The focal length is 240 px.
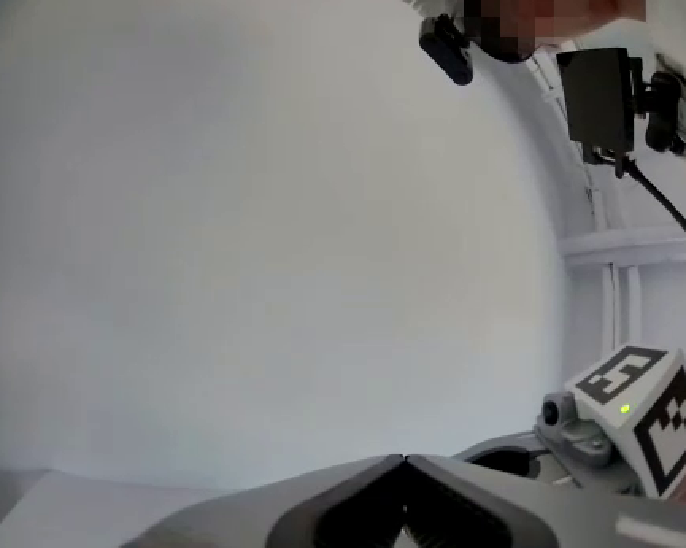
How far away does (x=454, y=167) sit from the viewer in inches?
27.66

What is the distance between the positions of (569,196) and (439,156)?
174.9 centimetres

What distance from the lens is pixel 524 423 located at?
768 millimetres

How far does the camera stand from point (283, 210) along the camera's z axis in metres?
0.437

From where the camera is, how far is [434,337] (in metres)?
0.558

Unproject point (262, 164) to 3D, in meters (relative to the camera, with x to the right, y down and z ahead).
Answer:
(-0.146, -0.198, 0.432)

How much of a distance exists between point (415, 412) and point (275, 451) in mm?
340

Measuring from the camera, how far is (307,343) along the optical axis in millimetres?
419

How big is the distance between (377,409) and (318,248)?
355 mm

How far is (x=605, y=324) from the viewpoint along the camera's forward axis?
0.960 meters

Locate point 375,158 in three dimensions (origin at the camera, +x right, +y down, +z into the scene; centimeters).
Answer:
(6.8, -27.3, 55.2)

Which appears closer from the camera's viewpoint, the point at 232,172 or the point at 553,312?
the point at 232,172

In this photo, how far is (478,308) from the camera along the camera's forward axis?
663 millimetres

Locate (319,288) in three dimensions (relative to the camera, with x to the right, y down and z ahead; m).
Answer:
(-0.042, 0.026, 0.446)

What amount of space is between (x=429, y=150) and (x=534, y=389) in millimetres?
1153

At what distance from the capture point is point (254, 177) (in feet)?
1.385

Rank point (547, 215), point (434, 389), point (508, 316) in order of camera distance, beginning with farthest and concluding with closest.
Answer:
point (547, 215), point (508, 316), point (434, 389)

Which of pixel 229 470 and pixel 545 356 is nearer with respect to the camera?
pixel 229 470

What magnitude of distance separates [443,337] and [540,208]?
112.0 cm

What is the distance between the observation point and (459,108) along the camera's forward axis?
79.1 centimetres

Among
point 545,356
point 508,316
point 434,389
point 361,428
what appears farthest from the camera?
point 545,356

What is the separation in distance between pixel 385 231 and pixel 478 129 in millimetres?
735
